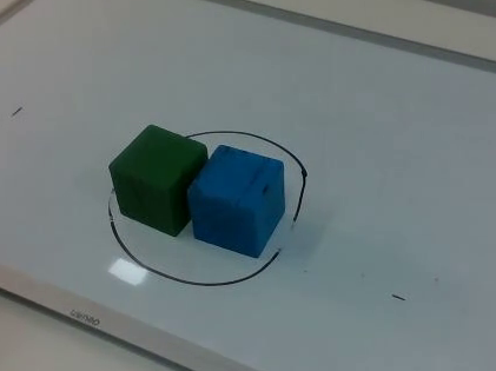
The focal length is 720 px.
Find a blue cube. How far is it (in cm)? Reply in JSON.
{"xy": [236, 196], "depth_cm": 46.0}
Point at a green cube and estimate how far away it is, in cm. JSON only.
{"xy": [152, 173], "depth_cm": 47.7}
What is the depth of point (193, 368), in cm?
43.8
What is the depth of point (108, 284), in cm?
48.2
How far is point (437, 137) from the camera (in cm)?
57.1
